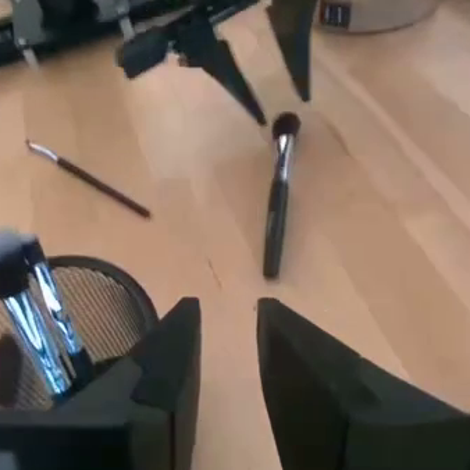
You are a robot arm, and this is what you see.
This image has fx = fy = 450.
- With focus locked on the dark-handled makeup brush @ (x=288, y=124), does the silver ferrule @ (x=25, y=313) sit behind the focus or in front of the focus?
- In front of the focus.
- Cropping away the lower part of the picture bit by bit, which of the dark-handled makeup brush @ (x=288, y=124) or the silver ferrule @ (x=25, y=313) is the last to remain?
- The dark-handled makeup brush.
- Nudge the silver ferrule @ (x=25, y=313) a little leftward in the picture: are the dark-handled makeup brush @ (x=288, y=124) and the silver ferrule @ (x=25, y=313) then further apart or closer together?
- Further apart.
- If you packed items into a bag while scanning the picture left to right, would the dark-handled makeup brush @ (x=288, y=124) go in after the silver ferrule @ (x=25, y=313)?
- Yes.
